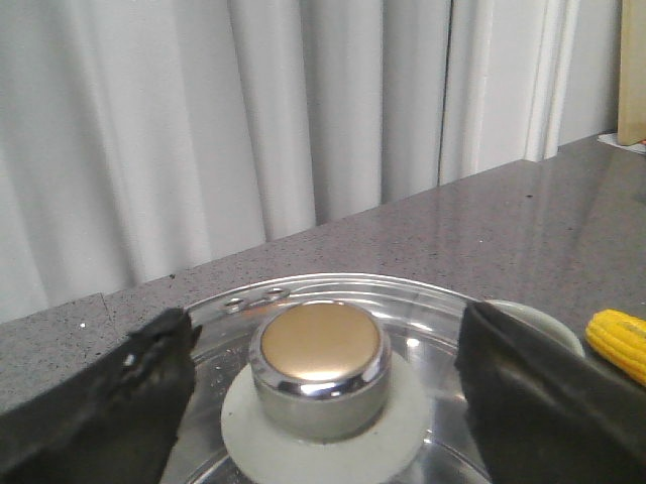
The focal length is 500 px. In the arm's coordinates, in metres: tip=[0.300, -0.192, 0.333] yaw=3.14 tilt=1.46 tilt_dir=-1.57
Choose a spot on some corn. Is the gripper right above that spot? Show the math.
Corn: at (616, 333)
Spot straight below the gripper: (321, 482)
Error right in the picture ≈ 0.229 m
Error up in the picture ≈ 0.217 m
Picture right, in the arm's axes = (cos(yaw), sin(yaw)) = (cos(3.14), sin(3.14)) = (-1.000, 0.002)
Picture up, in the arm's axes = (-sin(yaw), cos(yaw)) = (-0.002, -1.000)
Move = error right · picture right + error up · picture up = 0.229 · (-1.000, 0.002) + 0.217 · (-0.002, -1.000) = (-0.229, -0.217) m
New position = tip + move = (0.300, -0.192) + (-0.229, -0.217) = (0.071, -0.409) m
Distance to move = √((-0.229)² + (-0.217)²) = 0.315 m
Lined up (within 0.02 m)? 0.315 ≥ 0.02, so no
